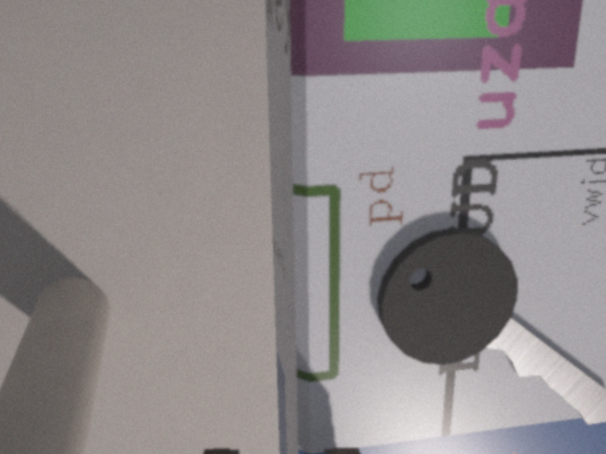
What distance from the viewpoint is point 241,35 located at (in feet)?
2.60

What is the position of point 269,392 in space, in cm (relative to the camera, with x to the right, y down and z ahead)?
(-4.8, 23.8, 94.8)

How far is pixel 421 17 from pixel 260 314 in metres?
0.82

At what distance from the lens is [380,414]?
12.2 centimetres

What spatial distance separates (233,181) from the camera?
0.84m

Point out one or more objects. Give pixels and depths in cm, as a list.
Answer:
- key (473, 314): 11.5 cm

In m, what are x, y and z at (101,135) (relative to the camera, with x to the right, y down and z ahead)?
(-0.238, -0.108, 0.795)

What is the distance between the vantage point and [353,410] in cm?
12.1

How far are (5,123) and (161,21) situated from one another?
0.21 m

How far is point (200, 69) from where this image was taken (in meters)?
0.79

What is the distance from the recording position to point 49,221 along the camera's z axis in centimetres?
81.5

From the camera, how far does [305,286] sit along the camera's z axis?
112 mm

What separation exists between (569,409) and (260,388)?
2.766 feet

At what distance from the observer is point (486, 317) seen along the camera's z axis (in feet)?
0.38
